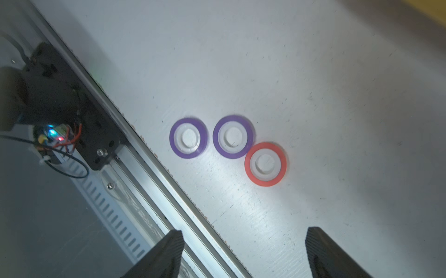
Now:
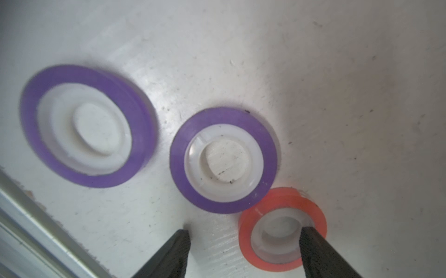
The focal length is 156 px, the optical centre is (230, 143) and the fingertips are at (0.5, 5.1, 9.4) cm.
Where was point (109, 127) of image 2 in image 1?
[193, 136]
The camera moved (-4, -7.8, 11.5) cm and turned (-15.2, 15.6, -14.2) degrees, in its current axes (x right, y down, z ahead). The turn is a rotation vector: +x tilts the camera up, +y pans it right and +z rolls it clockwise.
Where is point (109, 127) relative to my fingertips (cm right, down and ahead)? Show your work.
Match in image 1: (193, 136)
Lens distortion: small
With the camera's turn undone = (193, 136) rotated by (15.2, -15.6, 14.2) degrees = (149, 73)
Disparity in y = 73 - 127 = -54 px
Pixels from centre = 73 - 143 = -70 px
Depth = (focal length × move down - pixels from centre × move ahead) / disparity = (156 × (-7.8) - (-70) × 11.5) / (-54) = (-1216.8 - (-805)) / (-54) = -411.8 / (-54) = 7.6 cm
Right of the camera = (x - centre x) × depth / focal length = (109 - 230) × 7.6 / 156 = -5.9 cm
Down from the camera = (y - centre y) × depth / focal length = (127 - 143) × 7.6 / 156 = -0.8 cm
Offset = (right, down, depth) - fingertips = (-5.9, -0.8, 7.6) - (0.5, 5.1, 9.4) = (-6.4, -5.9, -1.8) cm
Is that point where the fingertips would close? no
